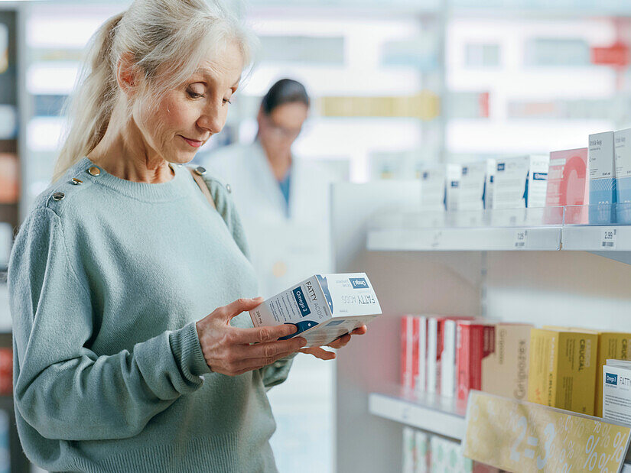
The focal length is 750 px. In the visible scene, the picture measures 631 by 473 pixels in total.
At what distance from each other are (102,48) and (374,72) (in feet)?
11.2

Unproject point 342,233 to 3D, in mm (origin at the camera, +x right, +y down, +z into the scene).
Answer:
(84, -10, 2372)

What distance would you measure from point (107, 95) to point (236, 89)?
28 centimetres

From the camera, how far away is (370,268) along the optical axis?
93.6 inches

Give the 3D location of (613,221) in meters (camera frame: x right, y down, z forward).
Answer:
(0.58, -0.03, 1.45)

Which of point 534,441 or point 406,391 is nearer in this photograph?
point 534,441

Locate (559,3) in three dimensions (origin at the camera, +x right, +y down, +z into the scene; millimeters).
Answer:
(1664, -1592, 5098)

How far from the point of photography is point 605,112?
5065 millimetres

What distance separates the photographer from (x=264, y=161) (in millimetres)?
4449

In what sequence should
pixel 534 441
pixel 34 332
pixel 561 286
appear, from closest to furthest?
pixel 34 332, pixel 534 441, pixel 561 286

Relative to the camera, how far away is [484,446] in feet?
5.93

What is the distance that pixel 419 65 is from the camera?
15.9ft

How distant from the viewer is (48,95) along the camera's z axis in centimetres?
457

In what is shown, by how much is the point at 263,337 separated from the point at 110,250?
37 centimetres

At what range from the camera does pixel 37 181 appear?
4.60m

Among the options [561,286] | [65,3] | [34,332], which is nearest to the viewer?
[34,332]

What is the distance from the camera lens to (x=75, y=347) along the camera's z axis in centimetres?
141

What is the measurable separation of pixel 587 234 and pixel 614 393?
0.34 meters

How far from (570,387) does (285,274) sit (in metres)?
2.85

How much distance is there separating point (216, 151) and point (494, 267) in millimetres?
2532

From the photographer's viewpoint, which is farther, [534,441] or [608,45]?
[608,45]

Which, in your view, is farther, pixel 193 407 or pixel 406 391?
pixel 406 391

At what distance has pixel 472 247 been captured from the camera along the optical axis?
5.99ft
